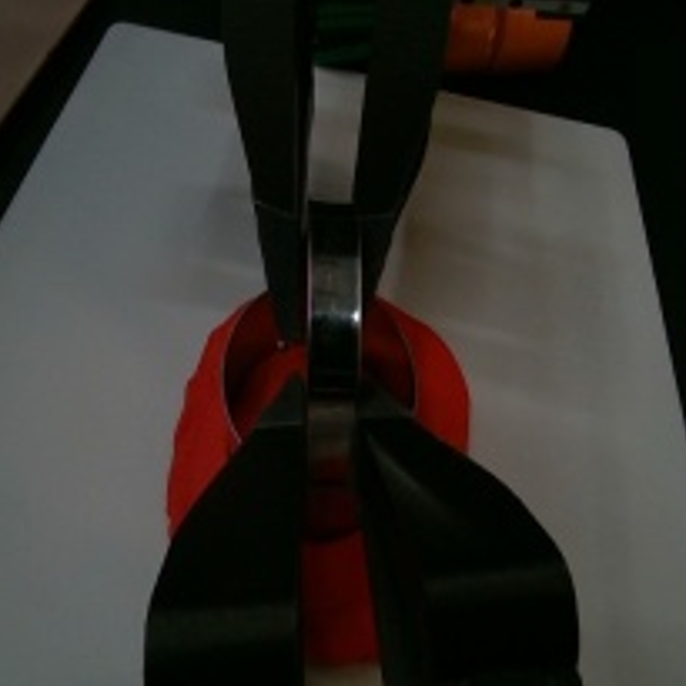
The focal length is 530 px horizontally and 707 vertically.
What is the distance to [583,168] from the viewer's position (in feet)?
0.670

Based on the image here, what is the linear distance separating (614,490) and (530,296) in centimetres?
5.2

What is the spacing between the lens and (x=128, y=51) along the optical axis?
0.201m

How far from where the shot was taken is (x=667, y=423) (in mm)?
165

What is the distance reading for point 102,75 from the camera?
19.5 centimetres

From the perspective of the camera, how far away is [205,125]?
0.192 metres

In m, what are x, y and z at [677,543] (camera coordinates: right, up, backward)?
(0.095, -0.043, -0.151)

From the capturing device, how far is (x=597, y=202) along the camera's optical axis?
0.198 metres

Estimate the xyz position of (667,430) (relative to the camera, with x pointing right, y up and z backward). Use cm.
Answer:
(10.0, -2.0, -16.5)

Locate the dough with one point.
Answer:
(215, 440)

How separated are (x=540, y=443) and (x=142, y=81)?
0.556 ft

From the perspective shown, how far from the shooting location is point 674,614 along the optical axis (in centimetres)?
14.3

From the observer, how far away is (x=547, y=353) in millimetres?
170

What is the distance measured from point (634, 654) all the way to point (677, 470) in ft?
0.151

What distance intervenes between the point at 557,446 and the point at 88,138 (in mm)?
174
